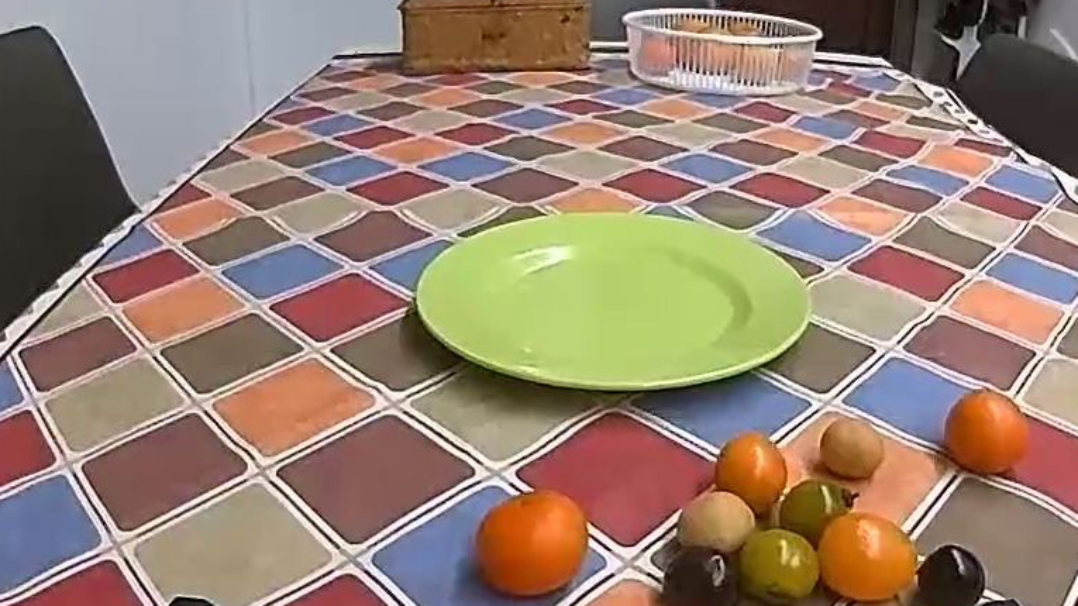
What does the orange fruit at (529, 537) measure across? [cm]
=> about 3.9 centimeters
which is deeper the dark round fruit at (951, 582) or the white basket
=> the white basket
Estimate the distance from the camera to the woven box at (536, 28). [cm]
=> about 109.3 centimeters
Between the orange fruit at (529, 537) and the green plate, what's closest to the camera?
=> the orange fruit
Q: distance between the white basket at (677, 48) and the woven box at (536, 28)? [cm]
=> about 20.7 centimeters
